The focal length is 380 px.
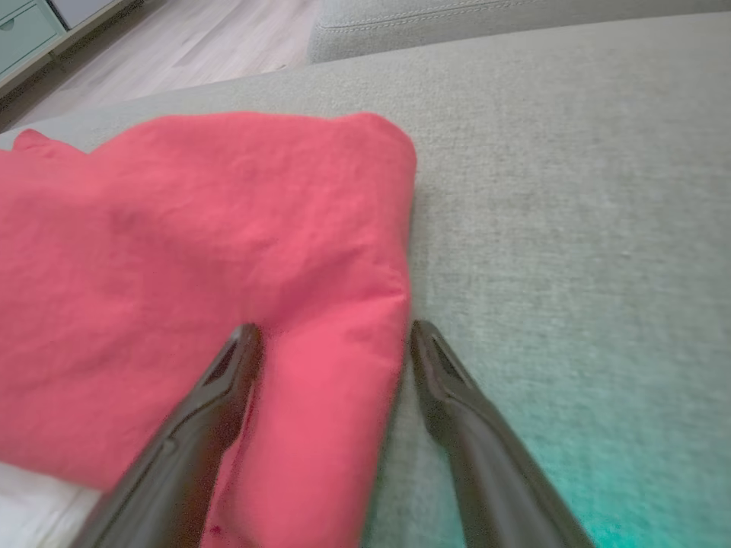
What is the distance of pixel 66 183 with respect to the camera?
0.11 meters

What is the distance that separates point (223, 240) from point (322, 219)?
0.089 ft

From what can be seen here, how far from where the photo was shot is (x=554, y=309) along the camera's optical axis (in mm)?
102

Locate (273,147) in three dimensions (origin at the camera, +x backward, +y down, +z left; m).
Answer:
(-0.111, -0.037, 0.027)

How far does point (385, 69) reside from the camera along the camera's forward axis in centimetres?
22.9

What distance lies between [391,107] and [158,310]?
0.15 metres

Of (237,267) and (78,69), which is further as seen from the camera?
(78,69)

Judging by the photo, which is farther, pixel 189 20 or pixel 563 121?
pixel 189 20

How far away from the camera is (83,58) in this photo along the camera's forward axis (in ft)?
6.60

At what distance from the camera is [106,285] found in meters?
0.10

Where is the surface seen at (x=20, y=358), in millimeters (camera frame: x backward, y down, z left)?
(-87, 22, 90)

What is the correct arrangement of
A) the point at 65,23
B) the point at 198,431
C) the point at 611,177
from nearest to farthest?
the point at 198,431, the point at 611,177, the point at 65,23

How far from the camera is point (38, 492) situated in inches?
3.68

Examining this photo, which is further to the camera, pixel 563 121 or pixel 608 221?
pixel 563 121

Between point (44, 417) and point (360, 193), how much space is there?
3.95 inches

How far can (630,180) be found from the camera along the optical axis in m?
0.13

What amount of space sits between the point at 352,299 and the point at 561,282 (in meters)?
0.06

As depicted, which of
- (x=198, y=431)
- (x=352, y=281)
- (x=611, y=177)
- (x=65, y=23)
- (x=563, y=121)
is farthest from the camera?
(x=65, y=23)

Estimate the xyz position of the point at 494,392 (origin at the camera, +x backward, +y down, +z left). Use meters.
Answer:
(-0.091, 0.028, -0.031)

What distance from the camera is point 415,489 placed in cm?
8.1

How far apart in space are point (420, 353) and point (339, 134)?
2.73 inches

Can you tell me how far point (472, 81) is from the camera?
19.2 cm

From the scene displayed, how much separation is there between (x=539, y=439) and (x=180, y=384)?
0.284 feet
